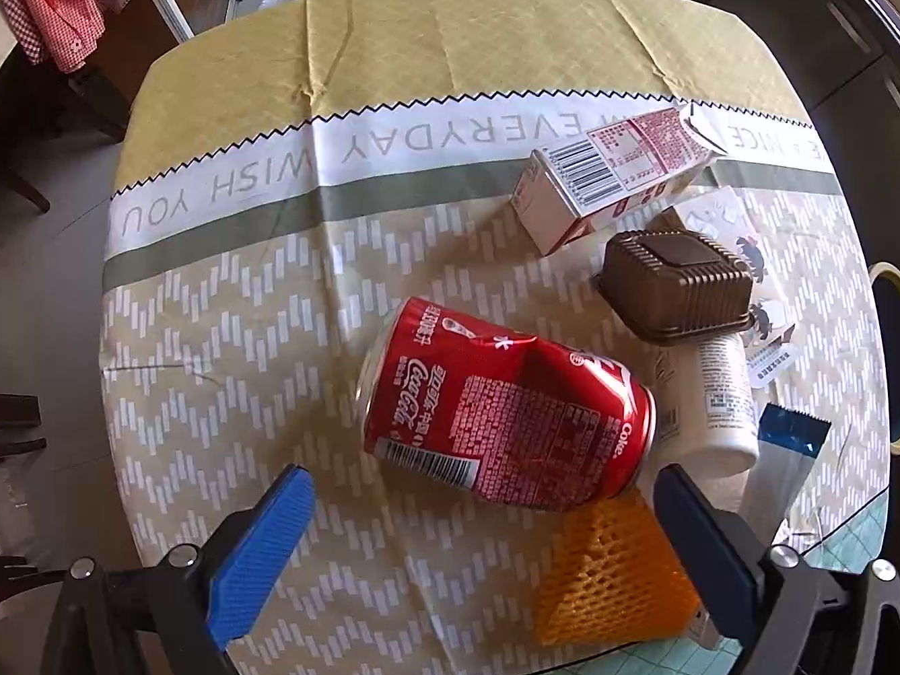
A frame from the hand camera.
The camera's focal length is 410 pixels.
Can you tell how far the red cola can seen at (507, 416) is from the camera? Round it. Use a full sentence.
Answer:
The red cola can seen at (507, 416) is at a depth of 15 centimetres.
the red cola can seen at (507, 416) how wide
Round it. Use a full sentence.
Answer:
The physical width of the red cola can seen at (507, 416) comes out to 6 centimetres.
